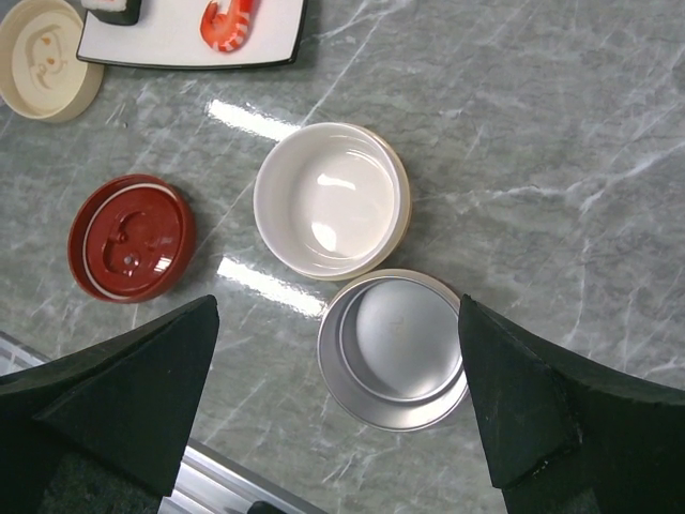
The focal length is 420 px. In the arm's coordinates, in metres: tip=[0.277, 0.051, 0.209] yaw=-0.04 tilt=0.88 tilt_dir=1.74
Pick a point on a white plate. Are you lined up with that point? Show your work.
White plate: pixel (165, 40)
Where the gripper would land if it went straight down: (399, 276)
Offset right in the image ≈ -0.214 m
Offset up in the image ≈ 0.206 m
Image right, in the arm's axes = (cos(yaw), sin(yaw)) = (cos(-0.04), sin(-0.04)) = (0.999, -0.040)
Image up, in the arm's axes = (-sin(yaw), cos(yaw)) = (0.040, 0.999)
Move = offset right × image right + offset up × image up = -0.214 × (0.999, -0.040) + 0.206 × (0.040, 0.999) = (-0.206, 0.214) m
Goal = tip + move = (0.277, 0.051) + (-0.206, 0.214) = (0.071, 0.265) m
Distance to move = √((-0.206)² + 0.214²) = 0.297 m
Lined up (within 0.02 m)? 0.297 ≥ 0.02, so no
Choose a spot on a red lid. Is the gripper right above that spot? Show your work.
Red lid: pixel (132, 238)
Where the gripper would land if it went straight down: (399, 276)
Offset right in the image ≈ -0.248 m
Offset up in the image ≈ 0.028 m
Image right, in the arm's axes = (cos(yaw), sin(yaw)) = (cos(-0.04), sin(-0.04)) = (0.999, -0.040)
Image up, in the arm's axes = (-sin(yaw), cos(yaw)) = (0.040, 0.999)
Move = offset right × image right + offset up × image up = -0.248 × (0.999, -0.040) + 0.028 × (0.040, 0.999) = (-0.247, 0.038) m
Goal = tip + move = (0.277, 0.051) + (-0.247, 0.038) = (0.030, 0.089) m
Distance to move = √((-0.247)² + 0.038²) = 0.250 m
Lined up (within 0.02 m)? 0.250 ≥ 0.02, so no
